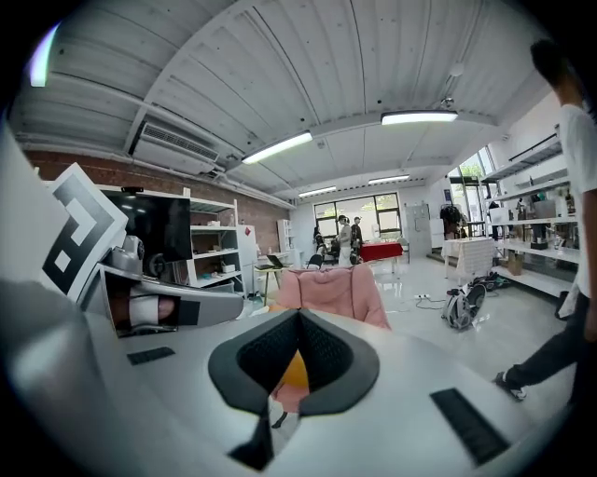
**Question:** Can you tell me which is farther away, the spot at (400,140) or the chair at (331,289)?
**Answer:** Looks like the spot at (400,140).

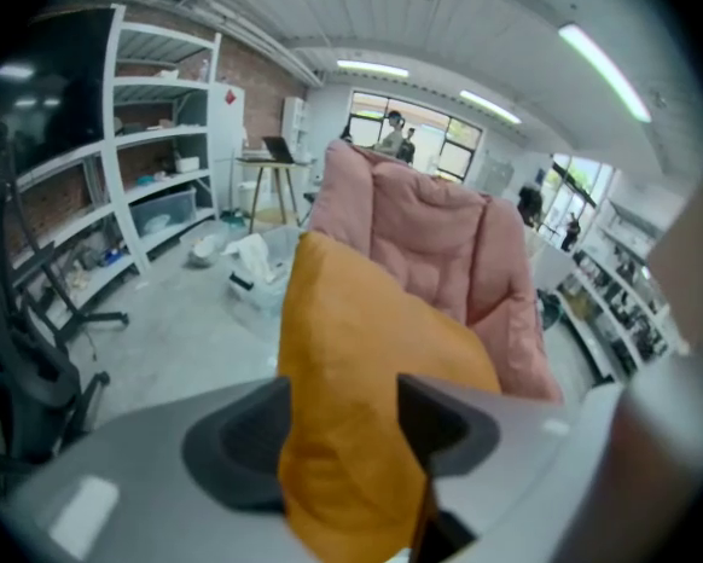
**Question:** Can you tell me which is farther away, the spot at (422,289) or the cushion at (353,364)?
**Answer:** Looks like the spot at (422,289).

